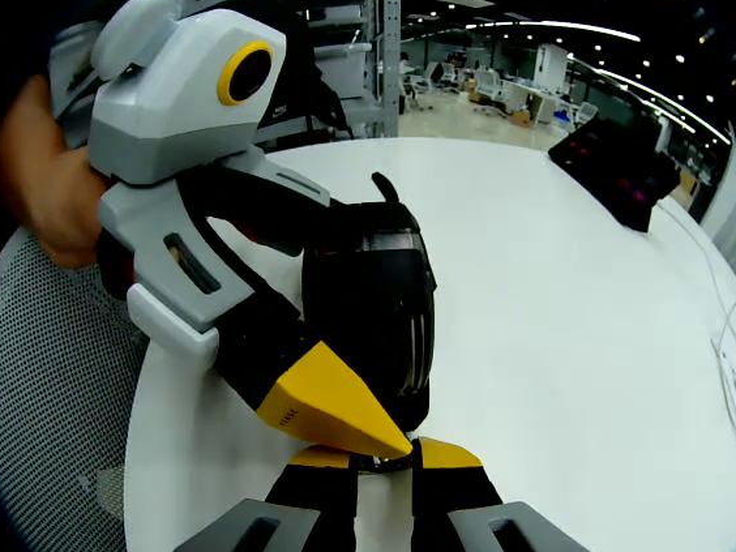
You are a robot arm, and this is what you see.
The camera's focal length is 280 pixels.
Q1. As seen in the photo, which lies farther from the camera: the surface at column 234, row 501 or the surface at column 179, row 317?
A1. The surface at column 234, row 501, it's more distant.

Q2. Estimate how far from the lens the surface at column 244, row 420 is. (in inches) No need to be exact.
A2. The surface at column 244, row 420 sits about 5 inches away.

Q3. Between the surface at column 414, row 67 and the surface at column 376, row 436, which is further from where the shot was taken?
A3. The surface at column 414, row 67 is deeper.

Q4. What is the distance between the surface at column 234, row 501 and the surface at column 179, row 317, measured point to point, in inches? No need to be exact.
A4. Just about 4 inches.

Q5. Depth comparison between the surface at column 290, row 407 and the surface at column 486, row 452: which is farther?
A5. The surface at column 486, row 452 is further away.

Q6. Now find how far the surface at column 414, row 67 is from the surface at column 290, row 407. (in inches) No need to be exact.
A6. Close to 187 inches.

